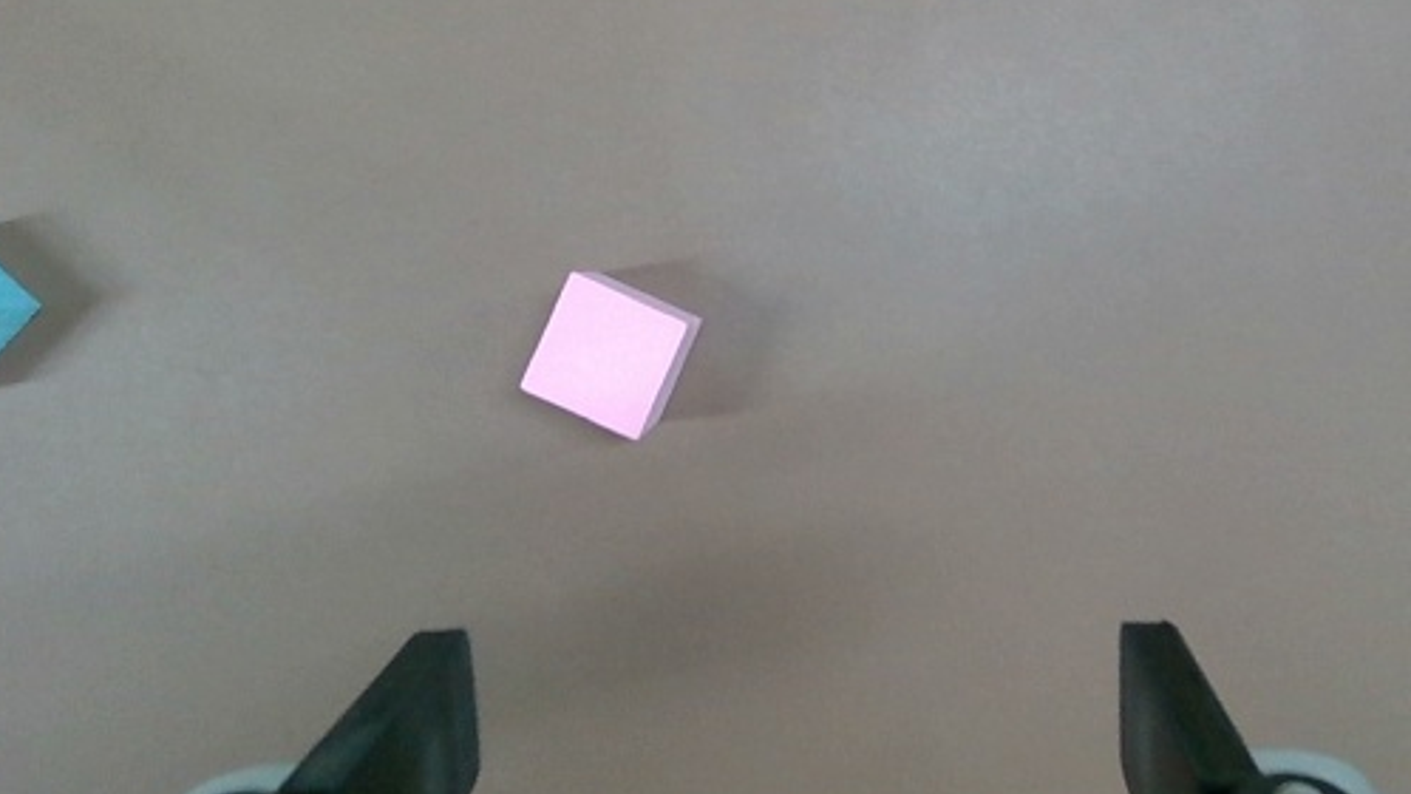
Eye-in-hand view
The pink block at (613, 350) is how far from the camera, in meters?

0.506 meters

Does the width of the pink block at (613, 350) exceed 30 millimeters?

yes

